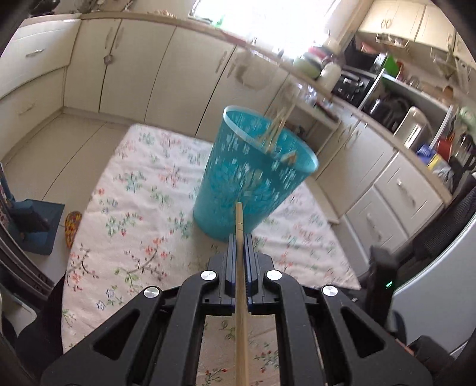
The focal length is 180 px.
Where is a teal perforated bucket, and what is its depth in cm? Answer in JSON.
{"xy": [245, 175], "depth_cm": 17.9}
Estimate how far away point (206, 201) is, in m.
0.23
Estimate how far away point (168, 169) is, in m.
0.31
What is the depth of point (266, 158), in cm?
16.1
